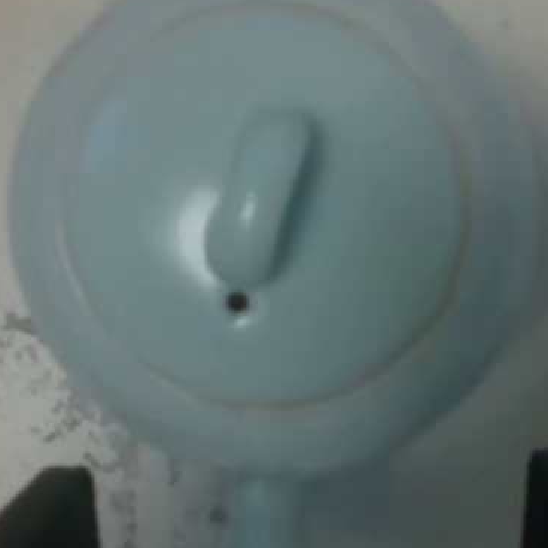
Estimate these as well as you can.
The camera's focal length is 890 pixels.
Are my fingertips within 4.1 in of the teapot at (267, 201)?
Yes.
